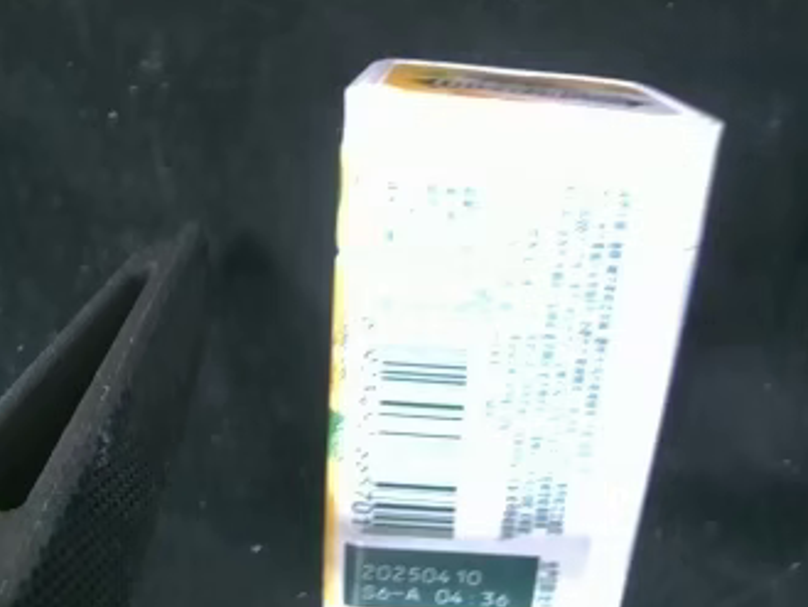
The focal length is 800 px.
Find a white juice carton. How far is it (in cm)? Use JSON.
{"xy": [526, 175], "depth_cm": 8.3}
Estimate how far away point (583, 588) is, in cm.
10.3
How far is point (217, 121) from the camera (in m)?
0.12
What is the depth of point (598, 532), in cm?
10.0
